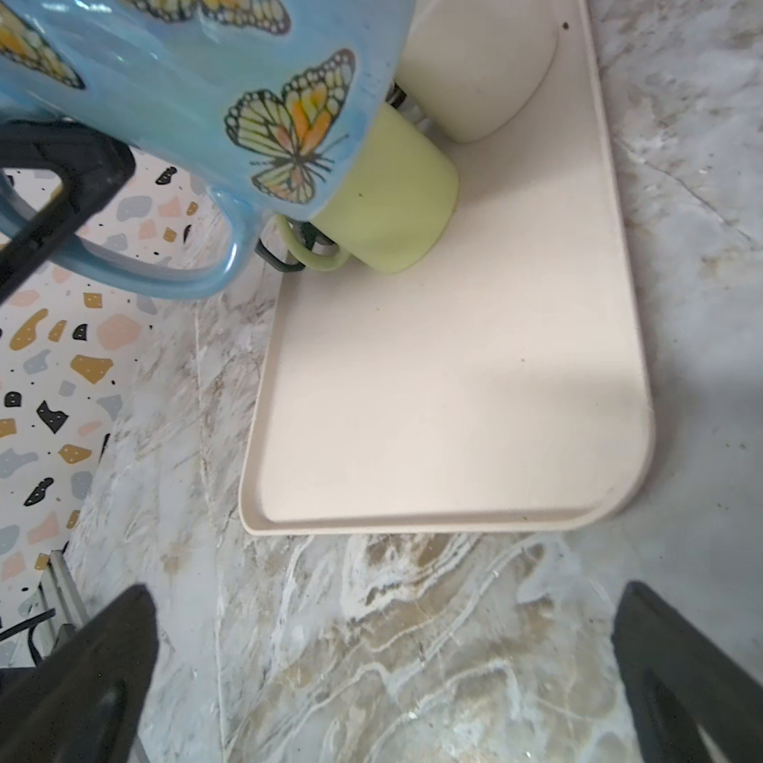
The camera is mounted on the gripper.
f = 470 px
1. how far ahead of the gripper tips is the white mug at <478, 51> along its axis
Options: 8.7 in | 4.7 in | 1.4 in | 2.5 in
8.7 in
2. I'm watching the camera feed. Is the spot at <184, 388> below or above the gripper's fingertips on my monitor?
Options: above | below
above
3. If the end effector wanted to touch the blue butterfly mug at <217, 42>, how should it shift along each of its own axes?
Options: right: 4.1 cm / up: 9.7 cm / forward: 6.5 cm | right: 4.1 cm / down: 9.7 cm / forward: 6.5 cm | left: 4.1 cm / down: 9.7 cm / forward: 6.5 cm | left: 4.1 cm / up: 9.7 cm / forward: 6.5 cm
left: 4.1 cm / up: 9.7 cm / forward: 6.5 cm
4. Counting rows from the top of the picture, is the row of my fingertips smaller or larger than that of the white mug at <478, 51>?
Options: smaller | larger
larger
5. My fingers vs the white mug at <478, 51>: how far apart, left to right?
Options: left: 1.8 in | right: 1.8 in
right: 1.8 in
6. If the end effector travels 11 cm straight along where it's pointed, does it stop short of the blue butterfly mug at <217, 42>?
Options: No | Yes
No
